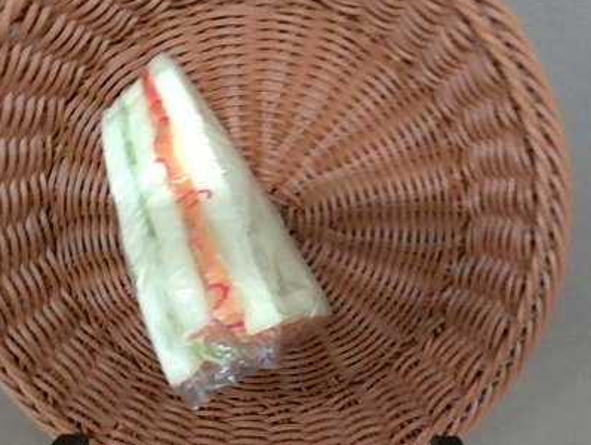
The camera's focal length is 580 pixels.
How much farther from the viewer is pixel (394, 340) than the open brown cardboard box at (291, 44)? This image doesn't seem to have an open brown cardboard box in it.
Tell me the distance between the camera and pixel (98, 298). Maybe 31.5 centimeters.
What is the depth value of pixel (538, 420)? 33.6 centimeters, roughly.
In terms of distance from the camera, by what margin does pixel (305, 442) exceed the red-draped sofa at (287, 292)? No red-draped sofa in view, so I can't say.
What's the spatial distance between pixel (382, 208) and the triangular pale-bread sandwich at (203, 249)? Estimated: 12.0 centimeters.
